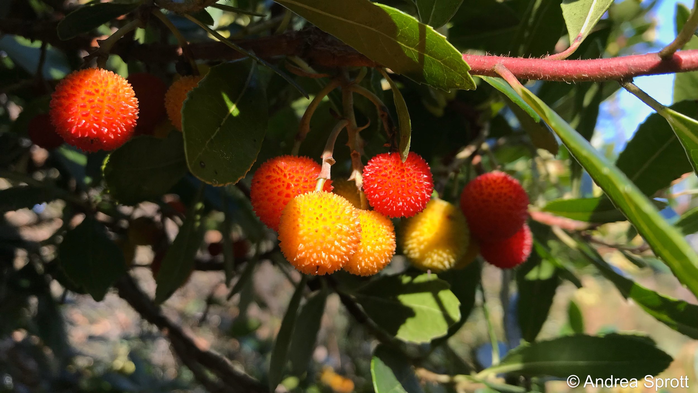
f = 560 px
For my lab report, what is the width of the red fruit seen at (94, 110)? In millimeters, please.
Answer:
approximately 19 mm
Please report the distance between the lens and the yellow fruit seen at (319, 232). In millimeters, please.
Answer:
approximately 116 mm
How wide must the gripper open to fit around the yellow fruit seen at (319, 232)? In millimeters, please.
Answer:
approximately 18 mm
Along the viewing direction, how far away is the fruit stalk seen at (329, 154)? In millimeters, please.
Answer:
approximately 131 mm
